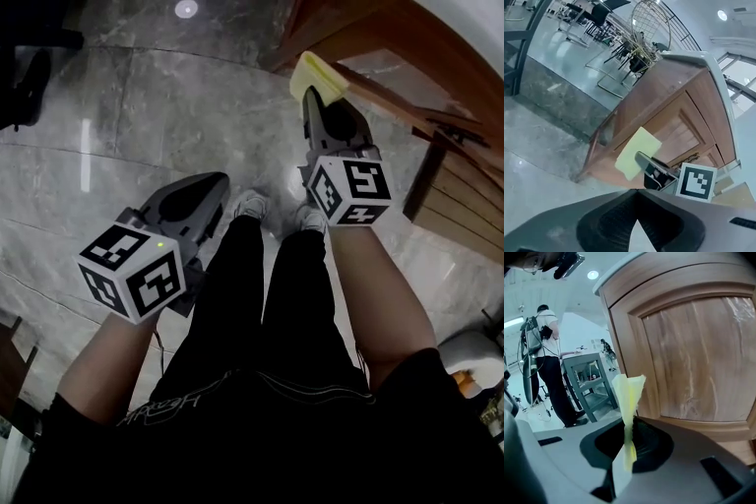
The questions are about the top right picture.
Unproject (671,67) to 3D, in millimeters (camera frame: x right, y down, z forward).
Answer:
(141, -212, 337)

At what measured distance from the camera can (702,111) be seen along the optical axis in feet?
0.832

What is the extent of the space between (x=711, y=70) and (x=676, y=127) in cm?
17.4

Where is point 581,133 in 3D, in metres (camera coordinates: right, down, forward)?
(-0.372, 0.053, 0.766)

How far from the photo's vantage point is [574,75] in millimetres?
659

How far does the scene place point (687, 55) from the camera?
0.789 ft

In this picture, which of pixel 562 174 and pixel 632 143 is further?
pixel 562 174

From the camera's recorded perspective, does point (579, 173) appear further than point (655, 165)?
Yes

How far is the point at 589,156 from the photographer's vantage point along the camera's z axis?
1.667 ft

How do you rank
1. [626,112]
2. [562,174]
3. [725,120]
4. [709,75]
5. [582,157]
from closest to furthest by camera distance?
1. [709,75]
2. [725,120]
3. [626,112]
4. [562,174]
5. [582,157]

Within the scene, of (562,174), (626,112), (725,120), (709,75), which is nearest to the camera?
(709,75)

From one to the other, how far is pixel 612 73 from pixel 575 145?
105.4cm

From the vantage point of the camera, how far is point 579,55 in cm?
100.8

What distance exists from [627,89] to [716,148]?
3.761ft

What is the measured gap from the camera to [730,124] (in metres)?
0.270

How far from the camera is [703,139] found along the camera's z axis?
316 millimetres

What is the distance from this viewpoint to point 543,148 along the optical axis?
1.687 feet

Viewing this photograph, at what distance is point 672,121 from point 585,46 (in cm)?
182.3

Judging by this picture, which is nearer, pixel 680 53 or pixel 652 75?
pixel 680 53

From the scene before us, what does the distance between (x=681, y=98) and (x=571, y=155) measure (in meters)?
0.667

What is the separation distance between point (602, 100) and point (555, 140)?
0.402 meters

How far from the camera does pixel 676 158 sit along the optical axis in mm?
380

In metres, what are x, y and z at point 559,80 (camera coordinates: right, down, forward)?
(-0.421, -0.285, 0.559)
